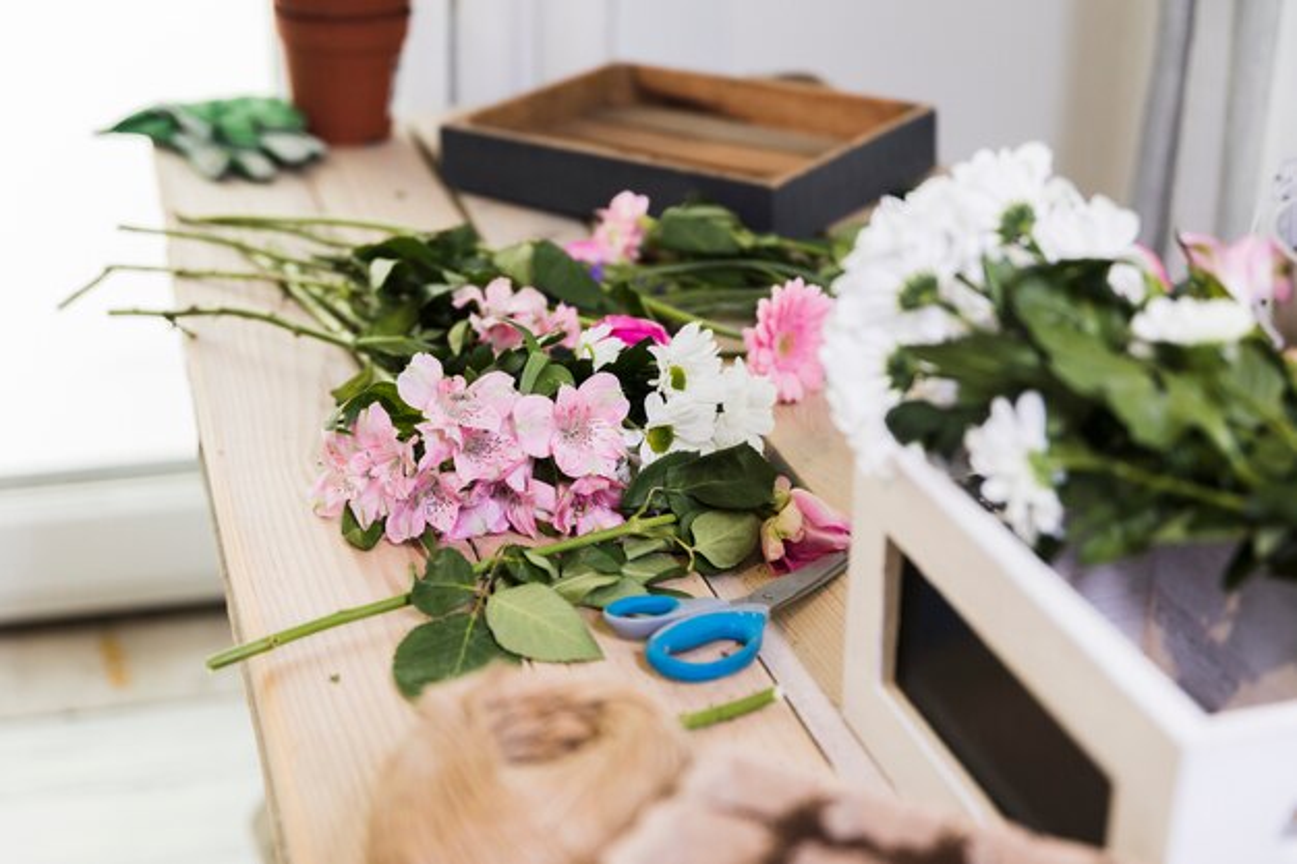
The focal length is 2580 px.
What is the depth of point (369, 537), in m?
1.520
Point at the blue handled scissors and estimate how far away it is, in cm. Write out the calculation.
Position in the image: (711, 622)
Endpoints: (618, 635), (846, 566)
Span in pixels = √((846 - 618)² + (635 - 566)²) = 238 px
Physical span ≈ 13.1 cm
Depth = focal length · physical span / span in pixels = 2580 · 13.1 / 238 = 142.0 cm
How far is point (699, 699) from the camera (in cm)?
138.3
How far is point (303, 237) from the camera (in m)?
2.029
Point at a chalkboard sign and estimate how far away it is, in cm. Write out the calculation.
Position in the image: (995, 720)
Endpoints: (902, 556), (1097, 844)
Span in pixels = √((1097 - 902)² + (844 - 556)²) = 348 px
Physical span ≈ 16.6 cm
Depth = focal length · physical span / span in pixels = 2580 · 16.6 / 348 = 123.1 cm
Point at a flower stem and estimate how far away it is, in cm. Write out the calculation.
Position in the image: (402, 601)
Endpoints: (208, 664), (672, 514)
Span in pixels = √((672 - 208)² + (664 - 514)²) = 488 px
Physical span ≈ 27.4 cm
Depth = focal length · physical span / span in pixels = 2580 · 27.4 / 488 = 144.9 cm
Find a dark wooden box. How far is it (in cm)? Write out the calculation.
Position in the image: (695, 148)
Endpoints: (442, 139), (935, 152)
Span in pixels = √((935 - 442)² + (152 - 139)²) = 493 px
Physical span ≈ 41.1 cm
Depth = focal length · physical span / span in pixels = 2580 · 41.1 / 493 = 215.1 cm
